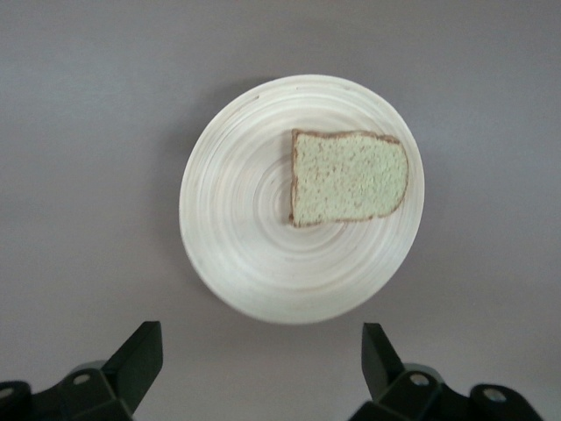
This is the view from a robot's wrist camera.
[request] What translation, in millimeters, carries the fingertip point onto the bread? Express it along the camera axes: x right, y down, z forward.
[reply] (91, -105, 245)
